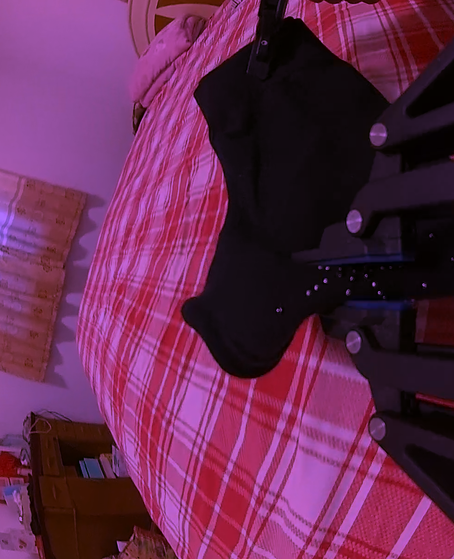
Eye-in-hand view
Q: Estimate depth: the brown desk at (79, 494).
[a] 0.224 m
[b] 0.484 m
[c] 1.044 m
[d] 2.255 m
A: c
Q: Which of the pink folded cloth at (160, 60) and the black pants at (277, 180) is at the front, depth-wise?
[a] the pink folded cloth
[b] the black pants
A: b
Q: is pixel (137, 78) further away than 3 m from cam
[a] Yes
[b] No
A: b
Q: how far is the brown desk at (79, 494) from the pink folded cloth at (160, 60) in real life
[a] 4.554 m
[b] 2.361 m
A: b
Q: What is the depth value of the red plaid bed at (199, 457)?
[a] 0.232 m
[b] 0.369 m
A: a
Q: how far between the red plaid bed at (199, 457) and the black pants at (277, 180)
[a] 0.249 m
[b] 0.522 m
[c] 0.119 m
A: a
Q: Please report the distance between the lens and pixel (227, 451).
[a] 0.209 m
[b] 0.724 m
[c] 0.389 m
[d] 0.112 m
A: a
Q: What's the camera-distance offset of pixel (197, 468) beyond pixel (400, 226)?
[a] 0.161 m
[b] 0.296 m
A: a
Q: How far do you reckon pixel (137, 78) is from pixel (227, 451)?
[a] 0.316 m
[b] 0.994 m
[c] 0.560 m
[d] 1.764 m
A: d
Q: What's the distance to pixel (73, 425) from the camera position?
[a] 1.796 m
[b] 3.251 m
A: a
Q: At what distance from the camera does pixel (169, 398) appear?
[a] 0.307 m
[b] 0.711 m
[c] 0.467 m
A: a
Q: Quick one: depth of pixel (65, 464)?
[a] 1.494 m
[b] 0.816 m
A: a
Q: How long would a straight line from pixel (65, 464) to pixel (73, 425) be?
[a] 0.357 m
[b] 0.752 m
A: a
